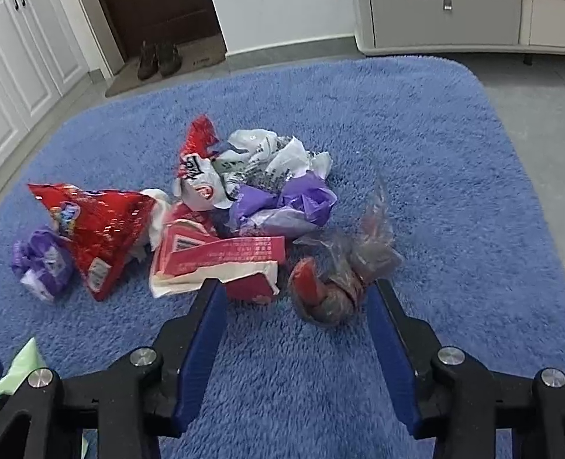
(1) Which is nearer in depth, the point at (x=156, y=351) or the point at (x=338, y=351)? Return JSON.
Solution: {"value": "point at (x=156, y=351)"}
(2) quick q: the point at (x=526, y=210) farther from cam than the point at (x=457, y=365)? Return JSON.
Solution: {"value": true}
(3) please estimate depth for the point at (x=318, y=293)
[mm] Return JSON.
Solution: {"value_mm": 153}
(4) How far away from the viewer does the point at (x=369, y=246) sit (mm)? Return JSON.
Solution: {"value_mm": 183}
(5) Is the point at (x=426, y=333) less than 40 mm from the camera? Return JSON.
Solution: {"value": false}
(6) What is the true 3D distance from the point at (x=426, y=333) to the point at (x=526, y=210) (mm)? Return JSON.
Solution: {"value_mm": 169}
